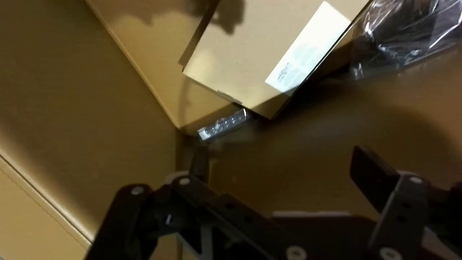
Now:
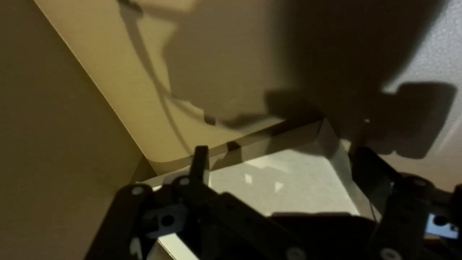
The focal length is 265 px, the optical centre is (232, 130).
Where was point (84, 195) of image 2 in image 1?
[111, 86]
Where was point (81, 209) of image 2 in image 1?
[112, 93]
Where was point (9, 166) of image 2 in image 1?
[71, 55]
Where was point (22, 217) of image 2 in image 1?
[85, 85]
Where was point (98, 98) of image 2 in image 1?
[102, 32]
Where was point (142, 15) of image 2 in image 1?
out of view
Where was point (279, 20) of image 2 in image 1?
out of view
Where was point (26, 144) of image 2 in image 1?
[74, 46]
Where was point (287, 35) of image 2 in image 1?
out of view
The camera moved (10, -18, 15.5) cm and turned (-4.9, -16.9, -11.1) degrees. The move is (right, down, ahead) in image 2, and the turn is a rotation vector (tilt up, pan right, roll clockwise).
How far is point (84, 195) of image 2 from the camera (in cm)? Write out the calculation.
In image 1: (111, 86)
Lens distortion: small
Corrected for the turn = (111, 86) rotated by (4.9, 16.9, 11.1) degrees = (206, 53)
Shift in y = 53 - 195 = -142 px
Pixels from centre = 53 - 130 = -77 px
Depth = (focal length * move down - pixels from centre * move ahead) / shift = (265 * (-18) - (-77) * 15.5) / (-142) = (-4770 - (-1193.5)) / (-142) = -3576.5 / (-142) = 25.2 cm
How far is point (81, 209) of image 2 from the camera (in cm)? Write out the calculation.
In image 1: (112, 93)
Lens distortion: small
Corrected for the turn = (112, 93) rotated by (4.9, 16.9, 11.1) degrees = (206, 59)
Shift in y = 59 - 209 = -150 px
Pixels from centre = 59 - 130 = -71 px
Depth = (focal length * move down - pixels from centre * move ahead) / shift = (265 * (-18) - (-71) * 15.5) / (-150) = (-4770 - (-1100.5)) / (-150) = -3669.5 / (-150) = 24.5 cm
